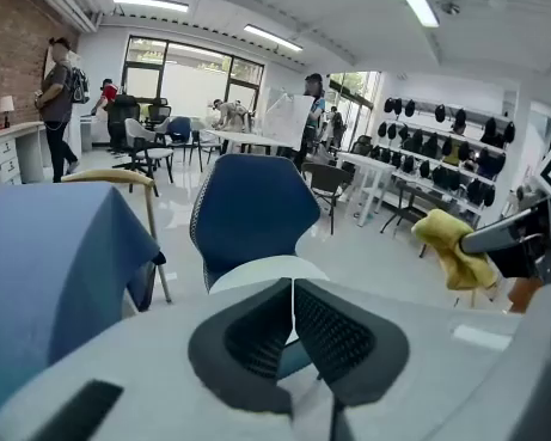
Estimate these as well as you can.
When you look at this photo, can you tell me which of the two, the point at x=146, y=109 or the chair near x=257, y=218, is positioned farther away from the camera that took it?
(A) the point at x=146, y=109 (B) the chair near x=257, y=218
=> (A) the point at x=146, y=109
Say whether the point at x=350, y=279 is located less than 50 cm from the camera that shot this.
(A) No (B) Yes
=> (A) No
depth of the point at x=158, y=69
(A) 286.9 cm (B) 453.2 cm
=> (A) 286.9 cm
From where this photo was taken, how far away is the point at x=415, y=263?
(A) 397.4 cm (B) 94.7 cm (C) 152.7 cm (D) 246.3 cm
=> (C) 152.7 cm
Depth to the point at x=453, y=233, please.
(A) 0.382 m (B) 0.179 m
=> (B) 0.179 m
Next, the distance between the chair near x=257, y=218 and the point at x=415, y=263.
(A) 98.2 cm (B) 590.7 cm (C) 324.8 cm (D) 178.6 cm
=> (D) 178.6 cm
